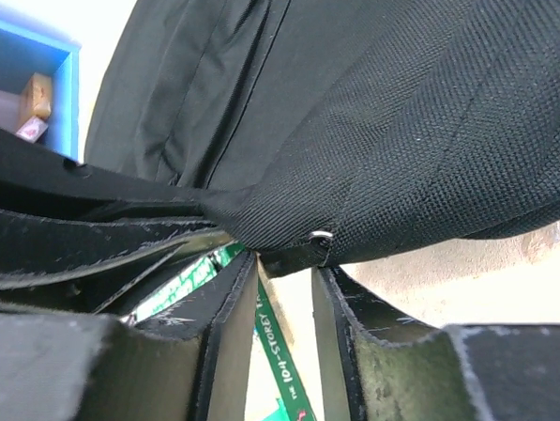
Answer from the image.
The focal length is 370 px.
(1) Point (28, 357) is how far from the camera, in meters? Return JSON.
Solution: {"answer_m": 0.032}
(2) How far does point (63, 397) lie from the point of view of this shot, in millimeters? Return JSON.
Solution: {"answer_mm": 30}
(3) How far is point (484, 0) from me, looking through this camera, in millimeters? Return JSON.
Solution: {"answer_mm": 96}
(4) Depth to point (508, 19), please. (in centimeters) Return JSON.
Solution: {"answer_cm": 9.1}
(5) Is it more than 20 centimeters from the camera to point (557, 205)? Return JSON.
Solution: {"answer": false}
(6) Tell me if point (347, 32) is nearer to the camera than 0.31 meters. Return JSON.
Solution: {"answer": true}
